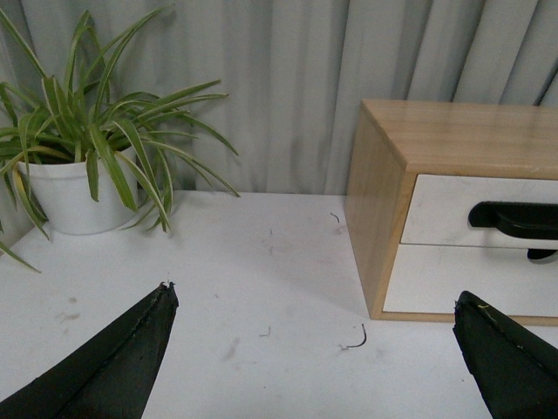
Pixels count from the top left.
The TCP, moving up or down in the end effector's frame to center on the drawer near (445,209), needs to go 0.10 m down.
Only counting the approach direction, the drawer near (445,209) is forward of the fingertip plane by 0.22 m.
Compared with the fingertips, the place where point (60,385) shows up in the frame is lower.
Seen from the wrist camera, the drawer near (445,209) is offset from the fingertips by 0.16 m to the right.
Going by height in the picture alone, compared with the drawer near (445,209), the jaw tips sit lower.
